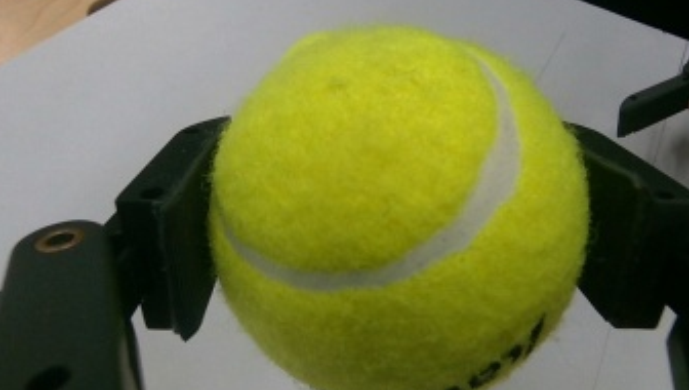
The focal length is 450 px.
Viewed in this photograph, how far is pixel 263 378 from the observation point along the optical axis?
0.198m

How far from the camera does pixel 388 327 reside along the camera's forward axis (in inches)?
2.43

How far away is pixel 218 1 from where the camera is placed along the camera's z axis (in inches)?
13.84

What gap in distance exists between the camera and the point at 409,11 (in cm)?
36.7

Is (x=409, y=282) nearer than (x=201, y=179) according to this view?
Yes

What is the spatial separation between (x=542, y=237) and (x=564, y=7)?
411mm

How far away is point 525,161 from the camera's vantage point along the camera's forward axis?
2.49 inches

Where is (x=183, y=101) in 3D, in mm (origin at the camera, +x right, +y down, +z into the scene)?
(-103, -60, 287)

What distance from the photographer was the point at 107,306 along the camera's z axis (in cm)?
6.0

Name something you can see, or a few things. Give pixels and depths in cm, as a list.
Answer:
- ball [382,210]: 6.0 cm

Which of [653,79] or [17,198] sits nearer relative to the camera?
[17,198]

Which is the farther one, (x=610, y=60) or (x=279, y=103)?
(x=610, y=60)

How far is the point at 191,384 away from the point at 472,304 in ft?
0.563

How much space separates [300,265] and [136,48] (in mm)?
306

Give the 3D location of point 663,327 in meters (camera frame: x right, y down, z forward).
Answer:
(0.168, 0.070, 0.230)

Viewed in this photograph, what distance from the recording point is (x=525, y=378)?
0.209 m

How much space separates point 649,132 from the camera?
12.28 inches

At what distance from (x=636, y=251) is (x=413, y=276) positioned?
0.150 ft
